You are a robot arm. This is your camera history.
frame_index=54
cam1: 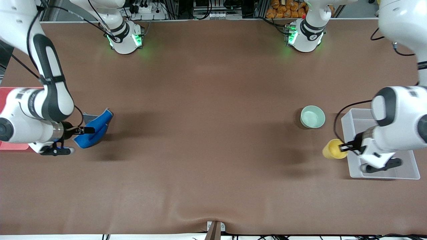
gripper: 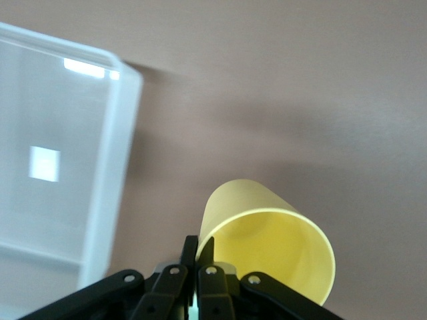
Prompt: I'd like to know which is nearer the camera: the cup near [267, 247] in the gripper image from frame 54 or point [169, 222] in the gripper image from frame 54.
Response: The cup near [267, 247] in the gripper image from frame 54

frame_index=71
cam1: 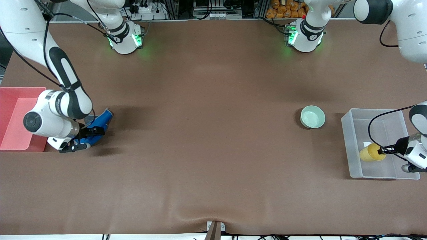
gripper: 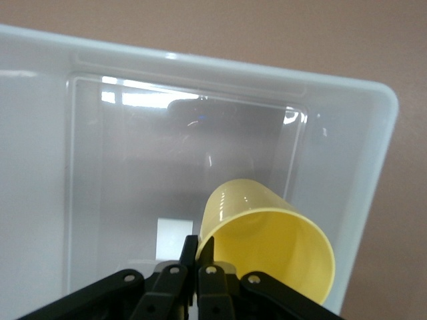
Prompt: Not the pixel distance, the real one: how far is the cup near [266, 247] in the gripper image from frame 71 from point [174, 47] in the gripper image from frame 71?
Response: 19.0 centimeters

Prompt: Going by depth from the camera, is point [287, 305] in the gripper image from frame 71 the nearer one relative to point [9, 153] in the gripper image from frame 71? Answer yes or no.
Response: Yes

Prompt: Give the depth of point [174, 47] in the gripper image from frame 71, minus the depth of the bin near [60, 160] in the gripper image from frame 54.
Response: -12.3 centimeters

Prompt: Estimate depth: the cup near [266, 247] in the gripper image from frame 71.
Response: 21.5 centimeters

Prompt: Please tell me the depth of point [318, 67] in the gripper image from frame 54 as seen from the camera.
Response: 31.6 centimeters

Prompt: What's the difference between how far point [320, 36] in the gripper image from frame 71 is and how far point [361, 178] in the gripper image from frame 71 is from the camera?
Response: 6.5 centimeters

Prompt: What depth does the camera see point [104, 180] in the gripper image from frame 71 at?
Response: 24.7 centimeters

